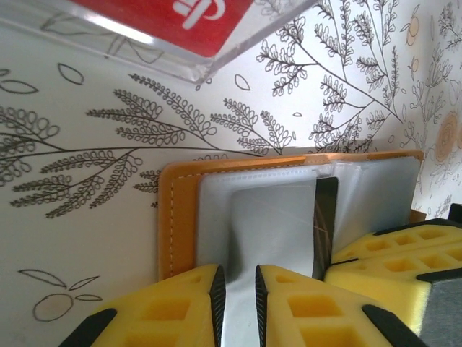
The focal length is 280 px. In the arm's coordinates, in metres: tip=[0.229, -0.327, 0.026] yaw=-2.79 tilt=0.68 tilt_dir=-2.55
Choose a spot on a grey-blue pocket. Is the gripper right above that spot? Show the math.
Grey-blue pocket: at (271, 225)
Spot straight below the gripper: (232, 271)
Gap right in the picture ~ 0.017 m
Gap up in the picture ~ 0.012 m
Picture right, in the arm's axes = (cos(yaw), sin(yaw)) = (cos(-2.79), sin(-2.79)) = (-0.939, -0.344)
Picture up, in the arm's axes = (-sin(yaw), cos(yaw)) = (0.344, -0.939)
Move = gap right * picture right + gap up * picture up = 0.017 * (-0.939, -0.344) + 0.012 * (0.344, -0.939) = (-0.012, -0.017) m
Goal = tip + move = (0.229, -0.327) + (-0.012, -0.017) = (0.217, -0.344) m
Length of the move = sqrt((-0.012)**2 + (-0.017)**2) = 0.021 m
Lined up (within 0.02 m)? 0.021 >= 0.02, so no
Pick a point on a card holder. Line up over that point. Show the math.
Card holder: at (177, 217)
Spot straight below the gripper: (232, 271)
Gap right in the picture ~ -0.016 m
Gap up in the picture ~ 0.023 m
Picture right, in the arm's axes = (cos(yaw), sin(yaw)) = (cos(-2.79), sin(-2.79)) = (-0.939, -0.344)
Picture up, in the arm's axes = (-sin(yaw), cos(yaw)) = (0.344, -0.939)
Move = gap right * picture right + gap up * picture up = -0.016 * (-0.939, -0.344) + 0.023 * (0.344, -0.939) = (0.023, -0.016) m
Goal = tip + move = (0.229, -0.327) + (0.023, -0.016) = (0.252, -0.343) m
Length of the move = sqrt(0.023**2 + (-0.016)**2) = 0.028 m
Lined up already (within 0.02 m)? 0.028 >= 0.02, so no
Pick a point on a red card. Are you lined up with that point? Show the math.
Red card: at (174, 17)
Spot straight below the gripper: (232, 271)
Gap right in the picture ~ -0.017 m
Gap up in the picture ~ 0.075 m
Picture right, in the arm's axes = (cos(yaw), sin(yaw)) = (cos(-2.79), sin(-2.79)) = (-0.939, -0.344)
Picture up, in the arm's axes = (-sin(yaw), cos(yaw)) = (0.344, -0.939)
Move = gap right * picture right + gap up * picture up = -0.017 * (-0.939, -0.344) + 0.075 * (0.344, -0.939) = (0.042, -0.065) m
Goal = tip + move = (0.229, -0.327) + (0.042, -0.065) = (0.271, -0.392) m
Length of the move = sqrt(0.042**2 + (-0.065)**2) = 0.077 m
Lined up (within 0.02 m)? 0.077 >= 0.02, so no
